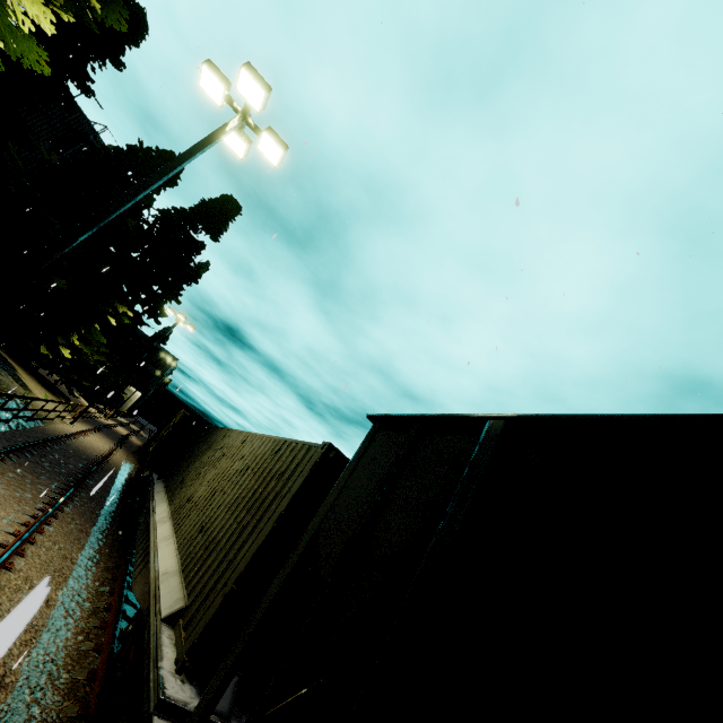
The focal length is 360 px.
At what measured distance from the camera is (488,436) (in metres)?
2.20

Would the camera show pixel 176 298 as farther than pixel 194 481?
Yes

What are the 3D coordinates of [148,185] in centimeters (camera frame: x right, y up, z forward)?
(-440, 363, 747)

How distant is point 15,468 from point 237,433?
6.99 m

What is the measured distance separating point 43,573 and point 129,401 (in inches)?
2737

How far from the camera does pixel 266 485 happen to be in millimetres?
5293

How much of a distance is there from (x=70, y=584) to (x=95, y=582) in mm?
600

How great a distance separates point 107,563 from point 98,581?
43.9 inches

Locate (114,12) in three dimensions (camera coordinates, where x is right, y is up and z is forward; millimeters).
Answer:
(-4193, 5920, 6141)

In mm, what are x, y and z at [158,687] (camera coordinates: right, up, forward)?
(-1779, -2860, 3172)

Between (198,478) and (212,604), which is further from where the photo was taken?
(198,478)

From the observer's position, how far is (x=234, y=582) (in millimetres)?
3879

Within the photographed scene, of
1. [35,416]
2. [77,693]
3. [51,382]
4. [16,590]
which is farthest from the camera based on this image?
[51,382]

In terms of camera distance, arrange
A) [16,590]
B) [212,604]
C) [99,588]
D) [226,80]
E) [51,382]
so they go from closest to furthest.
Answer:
[212,604], [16,590], [99,588], [226,80], [51,382]

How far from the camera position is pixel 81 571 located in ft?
25.4

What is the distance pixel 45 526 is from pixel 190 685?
7.40 m

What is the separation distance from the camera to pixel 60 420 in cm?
2280

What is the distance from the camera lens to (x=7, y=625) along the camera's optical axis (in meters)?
0.26

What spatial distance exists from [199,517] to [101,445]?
22133 millimetres

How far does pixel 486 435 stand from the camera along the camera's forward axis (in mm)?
2223

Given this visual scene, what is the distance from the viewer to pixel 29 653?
493 cm

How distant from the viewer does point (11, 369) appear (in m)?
21.3
